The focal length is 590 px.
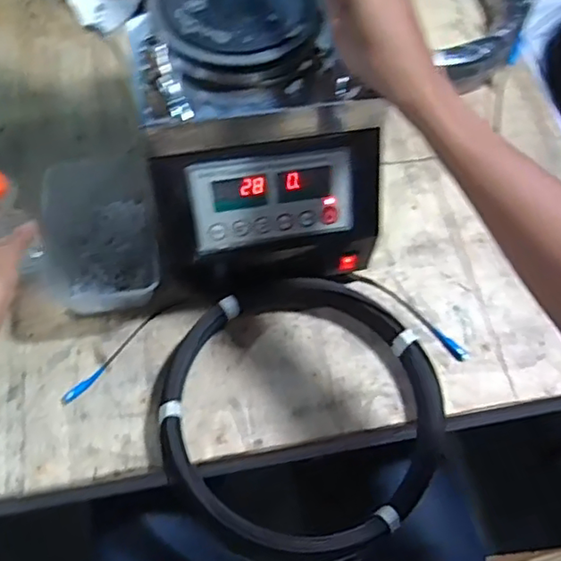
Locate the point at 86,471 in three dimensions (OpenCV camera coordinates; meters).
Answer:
(-0.195, 0.191, 0.588)

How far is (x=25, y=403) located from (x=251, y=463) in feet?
0.80

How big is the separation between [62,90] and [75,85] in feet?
0.07

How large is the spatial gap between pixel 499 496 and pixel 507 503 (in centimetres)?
1.9

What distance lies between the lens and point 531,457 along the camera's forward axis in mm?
1173

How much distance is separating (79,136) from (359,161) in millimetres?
408

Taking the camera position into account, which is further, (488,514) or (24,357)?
(488,514)

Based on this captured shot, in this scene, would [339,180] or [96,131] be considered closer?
[339,180]

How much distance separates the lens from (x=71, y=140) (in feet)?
2.53

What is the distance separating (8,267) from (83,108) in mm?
342

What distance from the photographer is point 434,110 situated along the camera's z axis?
0.42 meters

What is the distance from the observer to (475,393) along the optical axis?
2.098 feet

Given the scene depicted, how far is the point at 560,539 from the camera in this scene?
1.12 m

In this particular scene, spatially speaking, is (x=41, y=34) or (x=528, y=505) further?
(x=528, y=505)

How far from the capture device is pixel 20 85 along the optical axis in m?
0.82

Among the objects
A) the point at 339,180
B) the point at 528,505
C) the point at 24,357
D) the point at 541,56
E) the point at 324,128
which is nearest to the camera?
the point at 339,180

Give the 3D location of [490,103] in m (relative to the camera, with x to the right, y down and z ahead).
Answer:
(0.290, -0.244, 0.814)

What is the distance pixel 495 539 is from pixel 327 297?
81.2 centimetres

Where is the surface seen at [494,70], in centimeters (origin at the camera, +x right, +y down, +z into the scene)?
(29.9, -29.4, 82.7)

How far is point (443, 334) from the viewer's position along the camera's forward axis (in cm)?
66.7

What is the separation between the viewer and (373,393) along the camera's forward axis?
639mm

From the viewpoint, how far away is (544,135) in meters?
0.80

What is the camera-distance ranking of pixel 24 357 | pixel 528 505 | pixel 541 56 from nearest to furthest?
1. pixel 24 357
2. pixel 541 56
3. pixel 528 505
